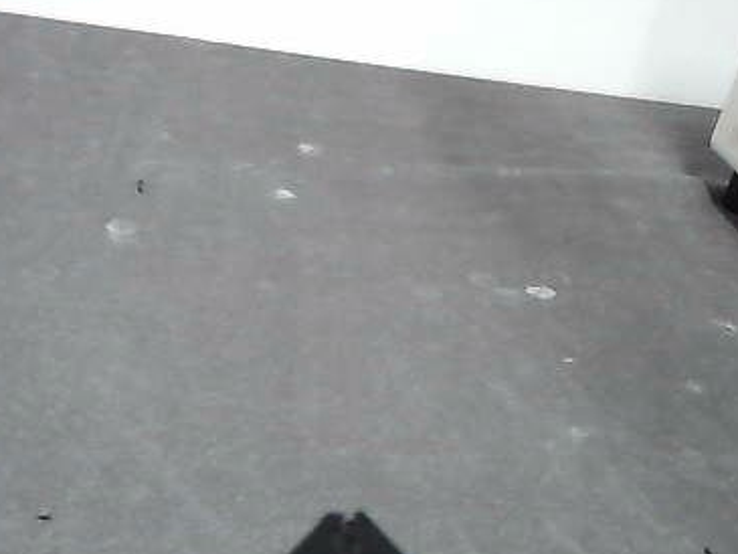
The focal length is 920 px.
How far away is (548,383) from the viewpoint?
385 millimetres

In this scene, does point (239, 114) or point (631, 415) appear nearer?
point (631, 415)

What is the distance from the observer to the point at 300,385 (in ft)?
1.161

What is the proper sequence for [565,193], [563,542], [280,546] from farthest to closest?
[565,193] → [563,542] → [280,546]

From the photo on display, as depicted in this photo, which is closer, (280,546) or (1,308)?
(280,546)

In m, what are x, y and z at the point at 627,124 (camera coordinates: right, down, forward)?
(0.195, -0.114, 0.714)

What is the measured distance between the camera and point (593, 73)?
0.779m

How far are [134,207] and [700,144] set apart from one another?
17.20 inches

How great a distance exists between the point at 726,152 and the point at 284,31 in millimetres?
341

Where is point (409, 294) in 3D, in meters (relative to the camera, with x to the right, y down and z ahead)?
(0.019, 0.008, 0.432)

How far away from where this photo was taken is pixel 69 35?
677 mm

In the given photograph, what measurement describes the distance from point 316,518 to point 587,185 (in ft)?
1.194

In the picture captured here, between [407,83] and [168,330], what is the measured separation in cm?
39.4

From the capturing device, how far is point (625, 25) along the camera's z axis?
0.760 meters

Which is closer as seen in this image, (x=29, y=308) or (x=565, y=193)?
(x=29, y=308)

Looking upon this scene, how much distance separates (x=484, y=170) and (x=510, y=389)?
9.38 inches

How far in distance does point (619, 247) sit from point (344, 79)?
0.888ft

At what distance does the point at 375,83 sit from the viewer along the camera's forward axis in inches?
27.46

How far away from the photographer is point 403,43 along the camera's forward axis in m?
0.747

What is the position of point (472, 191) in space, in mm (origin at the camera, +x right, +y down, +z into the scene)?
(61, -51, 554)

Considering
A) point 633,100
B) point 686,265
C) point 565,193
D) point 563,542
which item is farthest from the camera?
point 633,100

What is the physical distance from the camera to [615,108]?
2.450ft

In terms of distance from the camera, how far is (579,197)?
22.51 inches
